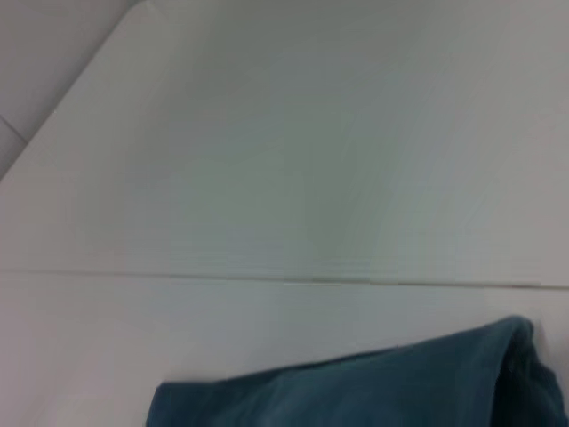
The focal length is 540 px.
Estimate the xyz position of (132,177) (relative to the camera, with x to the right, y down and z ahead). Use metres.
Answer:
(-0.185, -0.045, 0.634)

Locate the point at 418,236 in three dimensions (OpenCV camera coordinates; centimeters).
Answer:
(9.6, 1.5, 40.3)

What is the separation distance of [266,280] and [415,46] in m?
0.300

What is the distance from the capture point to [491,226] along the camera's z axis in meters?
0.382

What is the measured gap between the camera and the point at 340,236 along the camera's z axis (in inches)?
17.16

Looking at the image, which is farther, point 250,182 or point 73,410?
point 250,182

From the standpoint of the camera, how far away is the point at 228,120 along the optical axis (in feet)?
2.048

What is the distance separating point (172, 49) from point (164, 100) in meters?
0.143

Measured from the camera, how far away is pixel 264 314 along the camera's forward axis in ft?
1.368

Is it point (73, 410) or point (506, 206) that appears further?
point (73, 410)

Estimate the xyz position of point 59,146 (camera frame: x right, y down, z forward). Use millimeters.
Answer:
(-328, -99, 773)

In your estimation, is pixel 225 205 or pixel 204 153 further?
pixel 204 153

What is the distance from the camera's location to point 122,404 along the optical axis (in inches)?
16.52

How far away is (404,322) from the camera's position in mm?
362

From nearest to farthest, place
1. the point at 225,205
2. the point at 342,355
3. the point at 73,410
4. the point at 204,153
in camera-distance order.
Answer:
the point at 342,355
the point at 73,410
the point at 225,205
the point at 204,153

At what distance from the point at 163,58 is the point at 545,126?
0.585m

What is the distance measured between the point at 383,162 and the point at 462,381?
0.701 feet

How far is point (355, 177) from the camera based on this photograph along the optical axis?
1.553 feet

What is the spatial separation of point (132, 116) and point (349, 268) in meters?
0.454

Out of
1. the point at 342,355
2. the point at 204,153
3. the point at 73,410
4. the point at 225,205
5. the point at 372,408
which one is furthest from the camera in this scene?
the point at 204,153

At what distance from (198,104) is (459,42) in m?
0.318

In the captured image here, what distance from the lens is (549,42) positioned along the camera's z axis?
48.1 cm

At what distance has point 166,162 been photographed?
0.622 m
